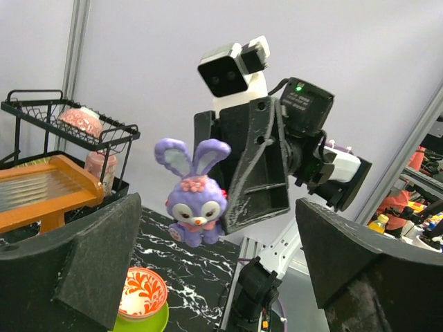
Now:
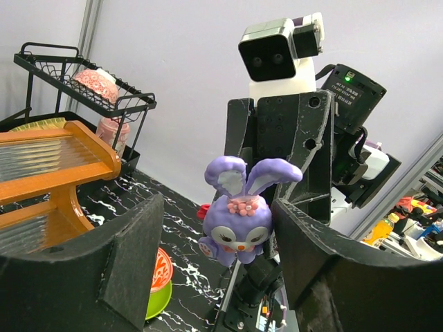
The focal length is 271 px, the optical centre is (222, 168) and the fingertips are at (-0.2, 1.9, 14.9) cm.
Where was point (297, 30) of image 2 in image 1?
[244, 51]
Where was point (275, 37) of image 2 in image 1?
[225, 58]
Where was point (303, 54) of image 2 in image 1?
[252, 70]
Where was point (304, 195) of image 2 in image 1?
[263, 185]
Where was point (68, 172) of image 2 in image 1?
[54, 202]
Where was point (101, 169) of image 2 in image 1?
[85, 196]
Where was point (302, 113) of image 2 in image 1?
[252, 116]
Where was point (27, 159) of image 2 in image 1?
[16, 193]
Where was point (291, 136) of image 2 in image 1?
[245, 136]
